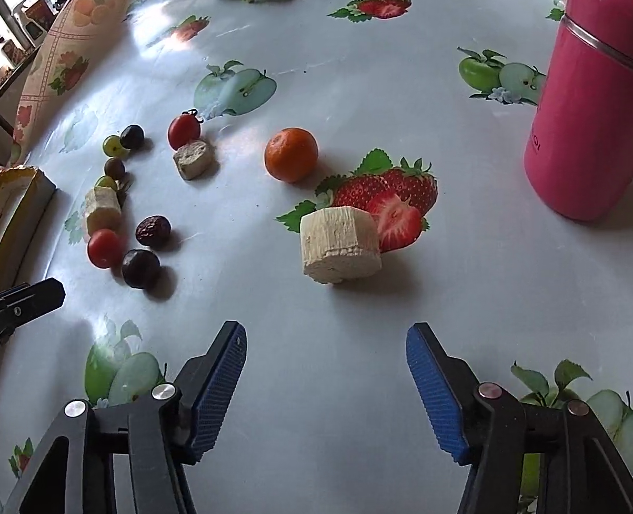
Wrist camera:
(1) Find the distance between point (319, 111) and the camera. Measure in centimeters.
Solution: Around 23.7 centimeters.
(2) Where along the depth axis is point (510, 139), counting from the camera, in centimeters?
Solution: Around 18.4 centimeters.
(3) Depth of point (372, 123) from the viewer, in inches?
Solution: Around 8.6 inches.
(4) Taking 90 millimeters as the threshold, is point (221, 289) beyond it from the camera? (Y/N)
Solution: Y.
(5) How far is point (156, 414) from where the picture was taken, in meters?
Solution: Around 0.067 meters.
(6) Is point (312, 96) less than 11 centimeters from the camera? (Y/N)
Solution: N.
